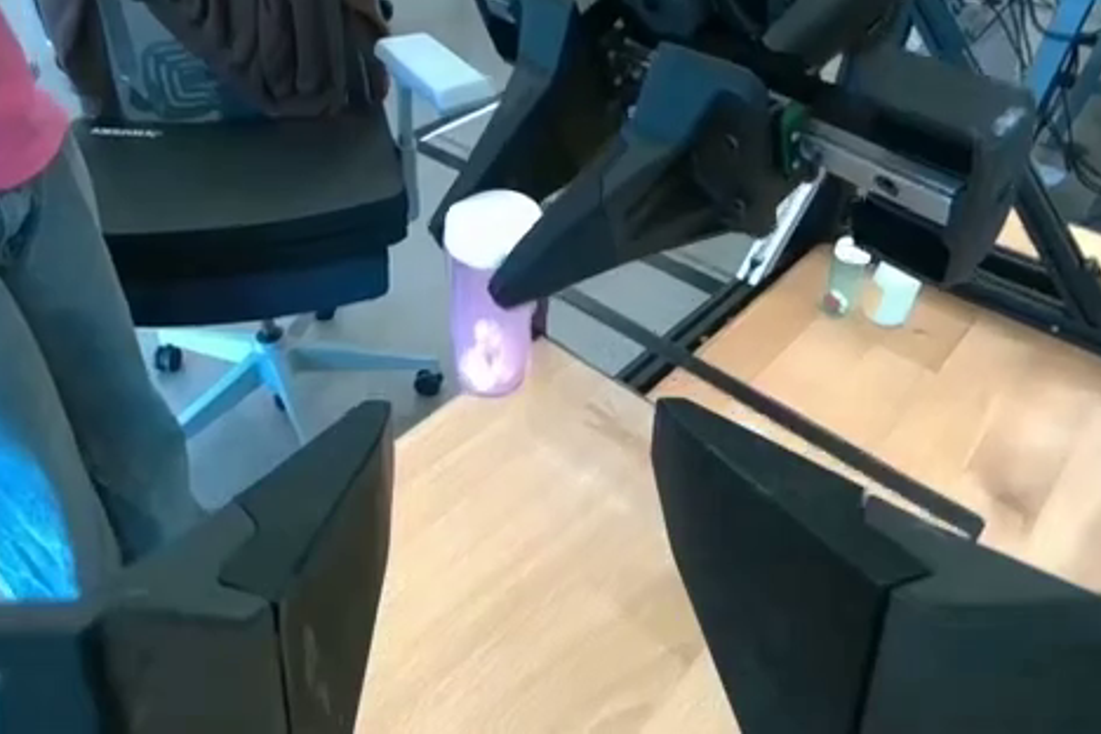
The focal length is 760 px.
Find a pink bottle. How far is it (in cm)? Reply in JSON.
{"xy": [497, 215], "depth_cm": 20.7}
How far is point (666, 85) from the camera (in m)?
0.190
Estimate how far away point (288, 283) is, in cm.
118.1
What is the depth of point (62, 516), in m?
0.900
